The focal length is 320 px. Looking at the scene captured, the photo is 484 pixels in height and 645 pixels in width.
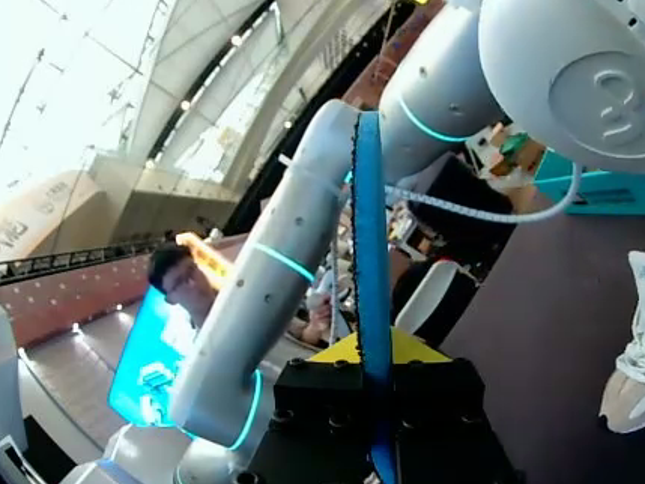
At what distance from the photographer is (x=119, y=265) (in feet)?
12.356

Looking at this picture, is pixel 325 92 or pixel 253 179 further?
pixel 253 179

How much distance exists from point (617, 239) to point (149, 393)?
1990mm

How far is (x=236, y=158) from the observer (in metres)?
7.019

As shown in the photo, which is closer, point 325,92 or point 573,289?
point 573,289

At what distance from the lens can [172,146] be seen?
546.0 centimetres

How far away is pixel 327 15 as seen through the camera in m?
5.334

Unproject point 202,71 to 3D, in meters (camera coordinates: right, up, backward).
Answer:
(-2.344, 3.002, -4.914)

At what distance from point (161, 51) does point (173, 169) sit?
249.7 cm

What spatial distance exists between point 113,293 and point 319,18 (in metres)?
6.105

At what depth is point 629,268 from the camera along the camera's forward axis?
367 millimetres

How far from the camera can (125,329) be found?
2806 millimetres

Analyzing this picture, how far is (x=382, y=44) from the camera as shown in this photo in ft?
20.465

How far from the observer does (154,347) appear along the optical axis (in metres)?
1.366

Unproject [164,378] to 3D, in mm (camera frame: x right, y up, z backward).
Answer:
(-834, -699, -1379)

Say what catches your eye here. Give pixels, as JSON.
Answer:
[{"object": "insole", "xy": [369, 233]}]

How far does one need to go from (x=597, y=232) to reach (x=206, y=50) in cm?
594.6

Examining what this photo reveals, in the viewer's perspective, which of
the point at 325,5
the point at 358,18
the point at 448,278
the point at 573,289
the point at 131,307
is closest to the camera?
the point at 573,289
